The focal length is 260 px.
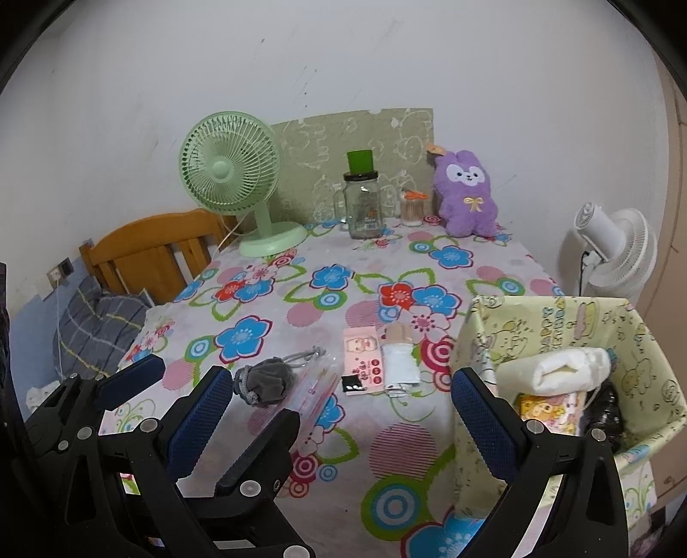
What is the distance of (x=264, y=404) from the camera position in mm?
250

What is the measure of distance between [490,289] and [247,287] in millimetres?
406

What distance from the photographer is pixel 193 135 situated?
15.08 inches

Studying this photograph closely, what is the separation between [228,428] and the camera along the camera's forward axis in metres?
0.227

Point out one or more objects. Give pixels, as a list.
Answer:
- fabric bin (644, 343)

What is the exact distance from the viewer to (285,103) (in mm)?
519

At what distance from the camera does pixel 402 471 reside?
0.176 m

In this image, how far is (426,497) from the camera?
152 millimetres

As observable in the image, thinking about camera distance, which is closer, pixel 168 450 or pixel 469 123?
pixel 168 450

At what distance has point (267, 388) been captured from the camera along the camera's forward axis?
22.8 centimetres

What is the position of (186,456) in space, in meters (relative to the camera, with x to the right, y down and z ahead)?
(-0.051, 0.054, 0.064)

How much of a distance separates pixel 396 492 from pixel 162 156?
0.941 metres

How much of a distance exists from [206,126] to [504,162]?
689 millimetres

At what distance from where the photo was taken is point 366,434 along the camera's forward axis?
211 mm

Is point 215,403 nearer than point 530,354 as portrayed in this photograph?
Yes

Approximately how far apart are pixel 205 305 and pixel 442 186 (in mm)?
538

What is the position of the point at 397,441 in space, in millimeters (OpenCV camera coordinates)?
(49, 128, 200)

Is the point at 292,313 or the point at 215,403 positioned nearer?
the point at 215,403
